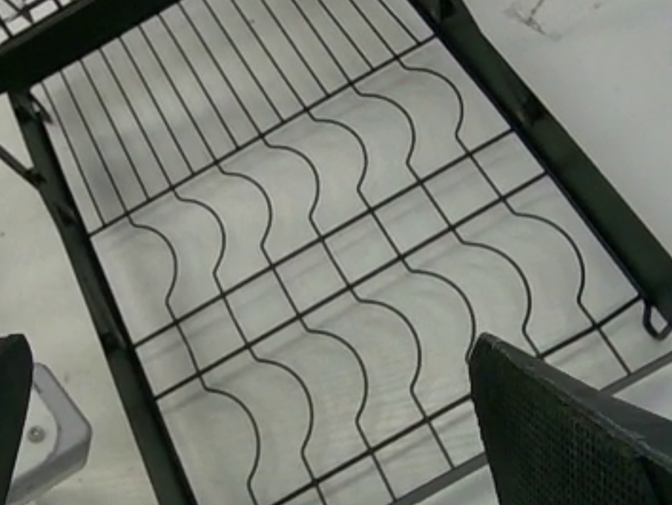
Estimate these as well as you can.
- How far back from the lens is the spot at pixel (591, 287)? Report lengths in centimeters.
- Around 44.4 centimeters.
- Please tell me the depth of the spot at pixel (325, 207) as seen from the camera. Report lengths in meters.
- I'd say 0.487 meters.
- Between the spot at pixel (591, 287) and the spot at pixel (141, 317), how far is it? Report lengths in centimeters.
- ~27.6 centimeters
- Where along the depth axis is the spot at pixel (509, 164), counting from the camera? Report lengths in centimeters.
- It's about 47.5 centimeters away.
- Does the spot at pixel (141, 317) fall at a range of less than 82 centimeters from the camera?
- yes
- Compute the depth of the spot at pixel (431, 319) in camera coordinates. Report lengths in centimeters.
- Roughly 45.1 centimeters from the viewpoint.
